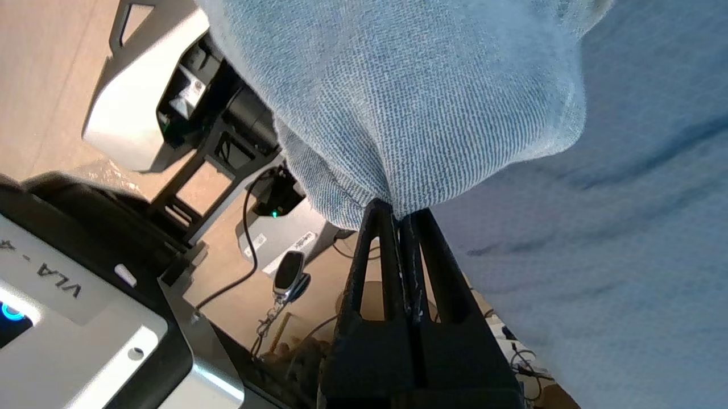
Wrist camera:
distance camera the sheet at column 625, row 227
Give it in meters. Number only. 0.210
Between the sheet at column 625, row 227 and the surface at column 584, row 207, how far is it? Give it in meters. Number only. 0.025
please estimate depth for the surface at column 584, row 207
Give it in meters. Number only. 0.214
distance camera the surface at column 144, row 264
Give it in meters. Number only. 0.356
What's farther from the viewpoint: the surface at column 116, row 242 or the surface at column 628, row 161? surface at column 116, row 242
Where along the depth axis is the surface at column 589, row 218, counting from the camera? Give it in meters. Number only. 0.216
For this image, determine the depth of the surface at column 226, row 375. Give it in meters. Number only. 0.307
